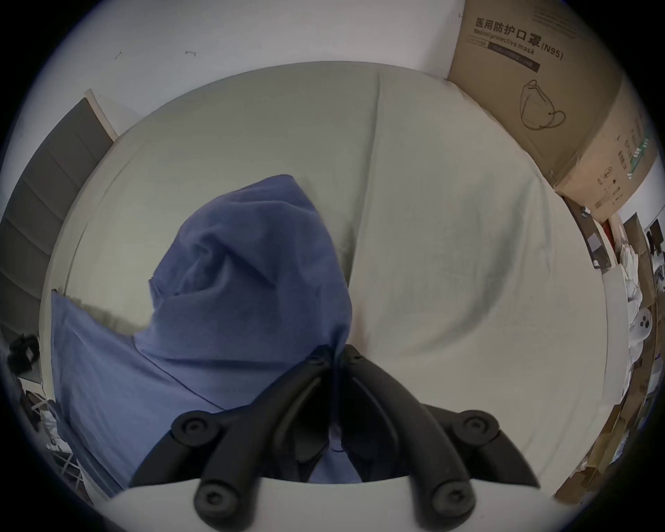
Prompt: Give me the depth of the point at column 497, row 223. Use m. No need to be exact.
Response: 0.15m

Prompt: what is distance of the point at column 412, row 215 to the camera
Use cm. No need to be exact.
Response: 15cm

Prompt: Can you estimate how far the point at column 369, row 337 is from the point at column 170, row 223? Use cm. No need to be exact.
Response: 20cm

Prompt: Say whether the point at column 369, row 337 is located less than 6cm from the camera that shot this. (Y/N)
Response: N

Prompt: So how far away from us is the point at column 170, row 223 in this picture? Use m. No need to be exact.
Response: 0.15m

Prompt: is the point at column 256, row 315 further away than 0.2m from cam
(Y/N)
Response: N

